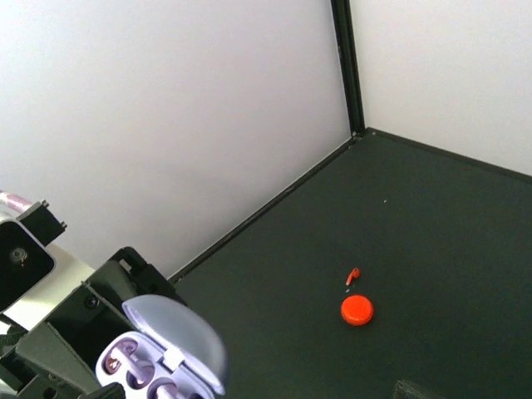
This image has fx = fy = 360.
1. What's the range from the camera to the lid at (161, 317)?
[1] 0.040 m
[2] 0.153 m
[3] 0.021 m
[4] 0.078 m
2
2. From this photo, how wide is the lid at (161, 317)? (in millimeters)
16 mm
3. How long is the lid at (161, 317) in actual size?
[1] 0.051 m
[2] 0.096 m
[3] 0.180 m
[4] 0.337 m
1
